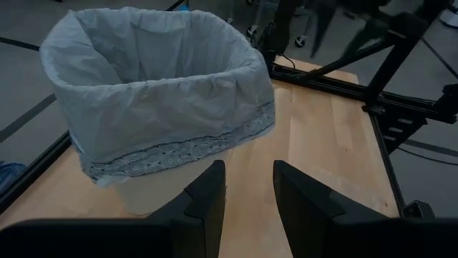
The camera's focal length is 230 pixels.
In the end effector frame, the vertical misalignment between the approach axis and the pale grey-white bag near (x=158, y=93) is 1.4 cm up.
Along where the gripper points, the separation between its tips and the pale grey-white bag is 12.2 cm.
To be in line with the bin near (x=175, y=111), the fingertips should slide 6.7 cm to the left.
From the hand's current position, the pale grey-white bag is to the left.
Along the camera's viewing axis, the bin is 23.8 cm out.
